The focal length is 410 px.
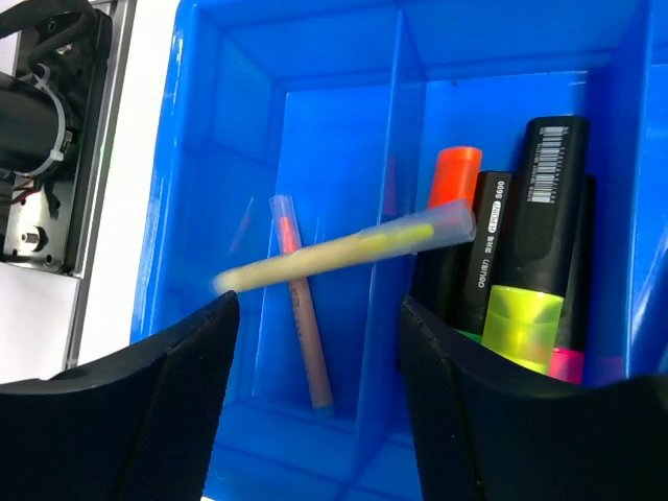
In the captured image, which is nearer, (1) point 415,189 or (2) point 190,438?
(2) point 190,438

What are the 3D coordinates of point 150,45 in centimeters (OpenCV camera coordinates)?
(-13.3, -15.3, 29.2)

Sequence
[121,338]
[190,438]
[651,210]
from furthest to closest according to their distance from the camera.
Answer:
[121,338] → [651,210] → [190,438]

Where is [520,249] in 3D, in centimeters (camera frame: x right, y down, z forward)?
(7.5, -0.3, 16.4)

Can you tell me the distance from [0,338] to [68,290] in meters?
0.08

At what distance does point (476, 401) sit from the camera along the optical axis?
66 mm

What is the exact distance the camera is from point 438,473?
0.09 meters

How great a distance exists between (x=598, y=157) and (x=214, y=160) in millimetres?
166

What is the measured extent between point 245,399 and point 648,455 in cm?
21.3

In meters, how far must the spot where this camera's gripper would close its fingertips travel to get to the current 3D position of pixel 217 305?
0.04

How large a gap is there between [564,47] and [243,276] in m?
0.17

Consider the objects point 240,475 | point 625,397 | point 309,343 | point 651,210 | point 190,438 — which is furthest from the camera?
point 309,343

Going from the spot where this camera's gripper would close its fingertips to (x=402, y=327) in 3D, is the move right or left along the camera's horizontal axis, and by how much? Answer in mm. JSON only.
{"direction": "right", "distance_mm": 29}

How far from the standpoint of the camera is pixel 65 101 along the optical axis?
0.970ft

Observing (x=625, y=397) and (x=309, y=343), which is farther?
(x=309, y=343)

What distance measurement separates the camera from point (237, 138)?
201mm

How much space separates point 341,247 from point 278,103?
0.370 feet

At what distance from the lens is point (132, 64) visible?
0.30 meters

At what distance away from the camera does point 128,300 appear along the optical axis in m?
0.28

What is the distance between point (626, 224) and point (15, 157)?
34.5 centimetres

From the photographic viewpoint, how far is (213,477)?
0.14 m

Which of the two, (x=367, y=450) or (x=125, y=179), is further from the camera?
(x=125, y=179)

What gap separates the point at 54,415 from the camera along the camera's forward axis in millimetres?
51

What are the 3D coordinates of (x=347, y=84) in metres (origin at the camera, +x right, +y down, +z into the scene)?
(0.007, -0.095, 0.223)

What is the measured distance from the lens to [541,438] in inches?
2.00

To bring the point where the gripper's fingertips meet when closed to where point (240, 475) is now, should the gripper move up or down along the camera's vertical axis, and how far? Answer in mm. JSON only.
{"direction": "down", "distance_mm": 62}

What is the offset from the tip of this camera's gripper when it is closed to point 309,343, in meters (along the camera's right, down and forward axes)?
(-0.007, 0.029, 0.063)
